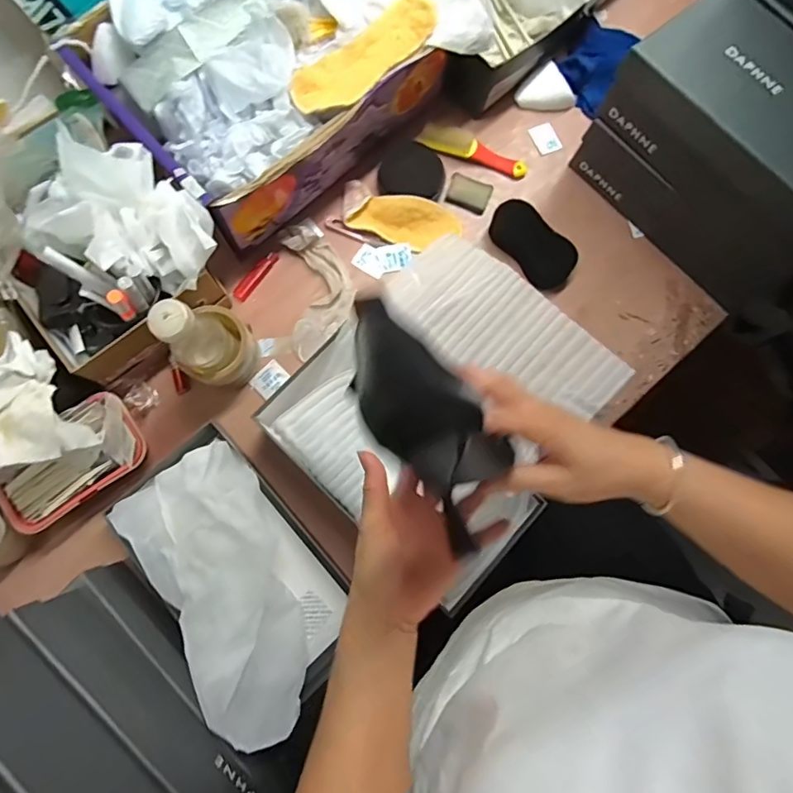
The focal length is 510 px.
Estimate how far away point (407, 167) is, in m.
0.688
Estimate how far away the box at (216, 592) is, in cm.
55.7
